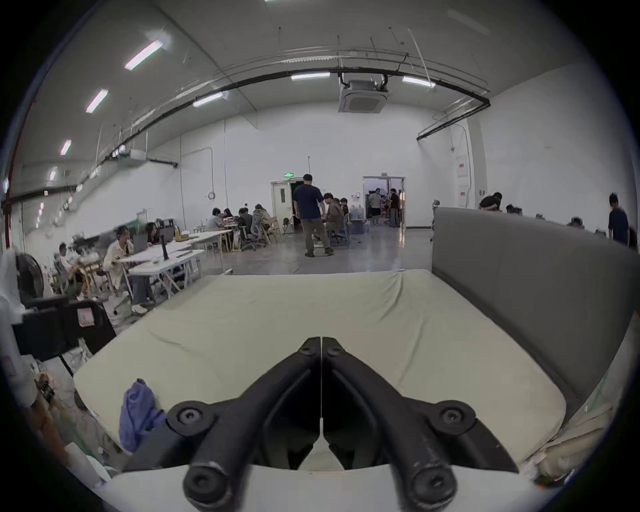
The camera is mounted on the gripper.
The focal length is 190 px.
Which is at a greater distance from the camera, the point at (370, 316) or the point at (411, 276)?
The point at (411, 276).
Which of these two is further from the camera: the point at (260, 99), the point at (402, 300)?
The point at (260, 99).
For this photo, is the point at (221, 268) or the point at (435, 149) closer to the camera?
The point at (221, 268).
What distance is the point at (307, 141) from the camera at, in feet?
About 20.8 feet.
If you measured straight from the point at (370, 316) to the point at (411, 276) with a ruler, what would you get, in feet?
About 2.1 feet.
